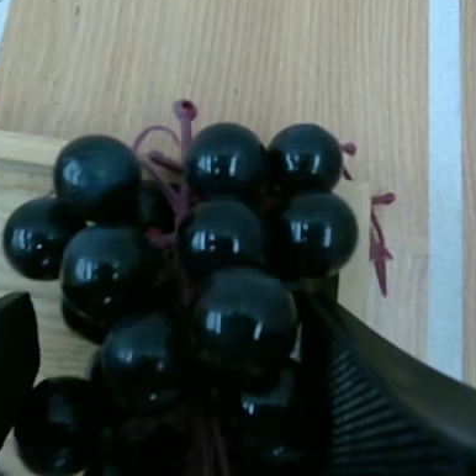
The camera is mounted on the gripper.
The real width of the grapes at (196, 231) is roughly 1.8 cm.
